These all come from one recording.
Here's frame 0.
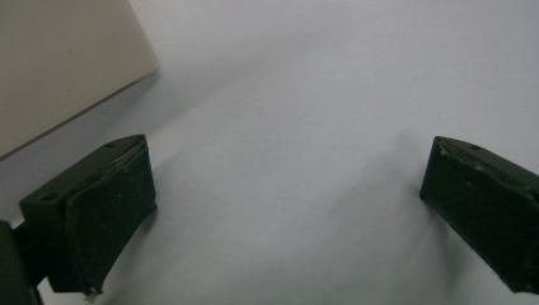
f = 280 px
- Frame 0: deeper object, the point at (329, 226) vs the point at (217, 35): The point at (217, 35)
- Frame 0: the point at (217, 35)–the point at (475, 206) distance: 11.6cm
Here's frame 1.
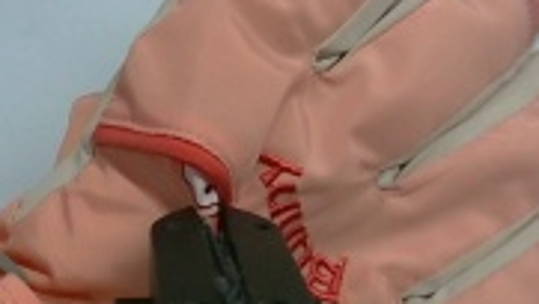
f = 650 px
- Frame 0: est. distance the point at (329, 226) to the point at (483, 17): 13.5cm
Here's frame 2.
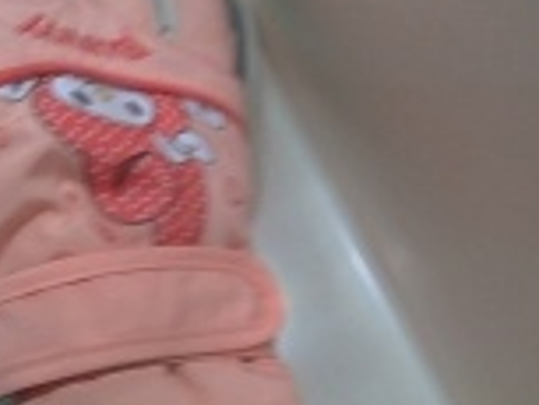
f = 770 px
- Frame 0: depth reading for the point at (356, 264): 8.8cm
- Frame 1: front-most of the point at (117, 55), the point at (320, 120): The point at (320, 120)
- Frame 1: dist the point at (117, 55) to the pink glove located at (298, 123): 14.2cm
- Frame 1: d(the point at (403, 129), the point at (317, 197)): 2.3cm
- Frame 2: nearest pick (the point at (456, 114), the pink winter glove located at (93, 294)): The pink winter glove located at (93, 294)
